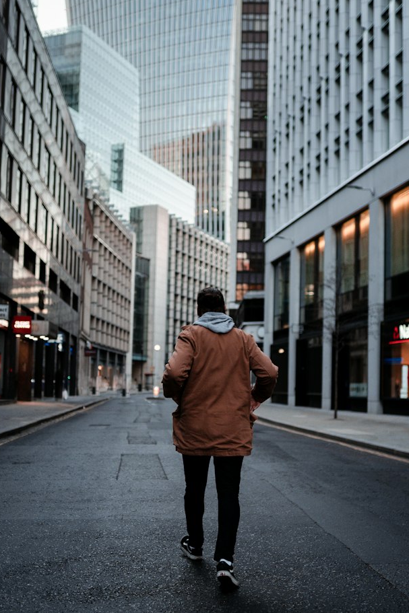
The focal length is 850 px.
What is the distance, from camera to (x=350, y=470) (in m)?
11.9

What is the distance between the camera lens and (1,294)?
109 ft

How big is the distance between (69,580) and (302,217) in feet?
135

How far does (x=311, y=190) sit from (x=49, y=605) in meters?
41.3

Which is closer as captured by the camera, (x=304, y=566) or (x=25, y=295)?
(x=304, y=566)

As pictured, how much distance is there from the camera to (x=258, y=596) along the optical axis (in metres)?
4.76

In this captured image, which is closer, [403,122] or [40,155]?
[403,122]

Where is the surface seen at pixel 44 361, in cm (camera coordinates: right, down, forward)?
(-916, 312, 4860)

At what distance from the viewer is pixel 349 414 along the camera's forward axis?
33.6m

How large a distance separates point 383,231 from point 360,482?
23902 millimetres

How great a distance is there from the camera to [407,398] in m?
29.5

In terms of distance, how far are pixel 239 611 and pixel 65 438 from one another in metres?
13.4

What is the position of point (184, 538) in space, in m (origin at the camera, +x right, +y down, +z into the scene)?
(-0.13, 1.58, 5.75)

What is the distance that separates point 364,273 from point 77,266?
33.0m

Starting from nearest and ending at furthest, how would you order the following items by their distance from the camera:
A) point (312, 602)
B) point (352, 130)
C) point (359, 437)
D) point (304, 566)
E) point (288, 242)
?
point (312, 602) → point (304, 566) → point (359, 437) → point (352, 130) → point (288, 242)

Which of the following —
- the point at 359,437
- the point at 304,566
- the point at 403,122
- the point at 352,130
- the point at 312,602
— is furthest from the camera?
the point at 352,130

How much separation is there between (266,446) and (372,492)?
22.9 ft

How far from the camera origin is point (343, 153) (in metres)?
39.0

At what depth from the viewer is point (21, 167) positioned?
3784 centimetres

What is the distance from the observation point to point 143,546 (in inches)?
240

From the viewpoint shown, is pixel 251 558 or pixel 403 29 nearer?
pixel 251 558

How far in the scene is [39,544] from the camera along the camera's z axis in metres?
6.17

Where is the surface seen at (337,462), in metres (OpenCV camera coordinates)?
(2.05, 2.42, 13.06)
